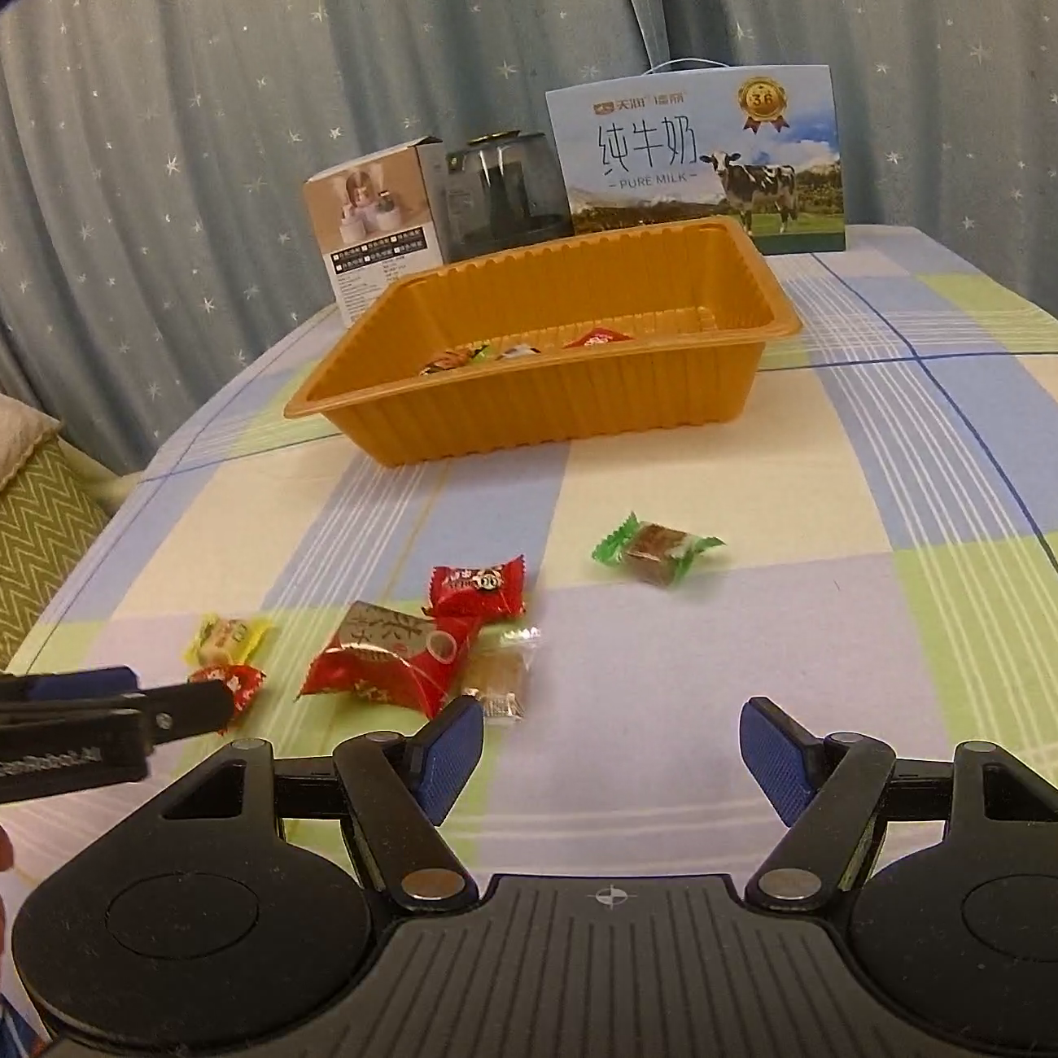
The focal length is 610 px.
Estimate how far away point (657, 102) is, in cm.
44.4
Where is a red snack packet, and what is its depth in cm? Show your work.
Pixel: (487, 592)
Edge pixels: (429, 597), (523, 585)
Apparent span = √((523 − 429)² + (597 − 585)²) = 95 px
Actual span ≈ 3.7 cm
Distance from the camera = focal length × actual span / apparent span = 610 × 3.7 / 95 = 23.8 cm
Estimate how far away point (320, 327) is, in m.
0.64
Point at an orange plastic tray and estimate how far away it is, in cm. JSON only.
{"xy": [700, 303], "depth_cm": 42.0}
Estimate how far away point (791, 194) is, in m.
0.49
